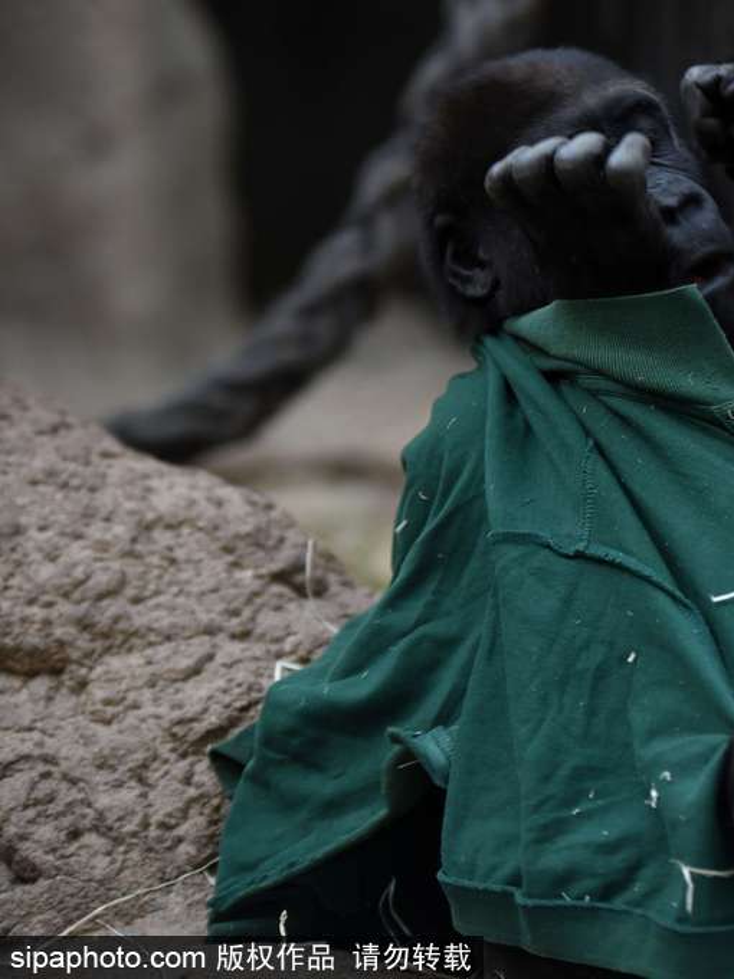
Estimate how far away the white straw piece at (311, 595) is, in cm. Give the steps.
Endpoints: (305, 540), (331, 636)
True span ≈ 5.2 cm
Span in the image = sqrt((331 - 305)^2 + (636 - 540)^2) = 99 px
Focal length ≈ 10060 px
Distance from the camera = focal length * true span / span in the image = 10060 * 5.2 / 99 = 528.4 cm
